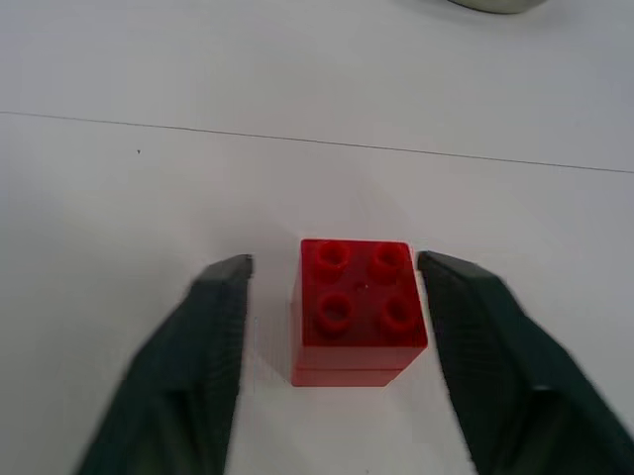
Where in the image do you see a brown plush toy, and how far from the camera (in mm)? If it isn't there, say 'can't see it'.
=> can't see it
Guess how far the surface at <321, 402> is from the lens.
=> 120 millimetres
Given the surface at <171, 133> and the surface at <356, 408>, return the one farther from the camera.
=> the surface at <171, 133>
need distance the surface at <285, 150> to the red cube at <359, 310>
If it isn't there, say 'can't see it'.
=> 112 millimetres
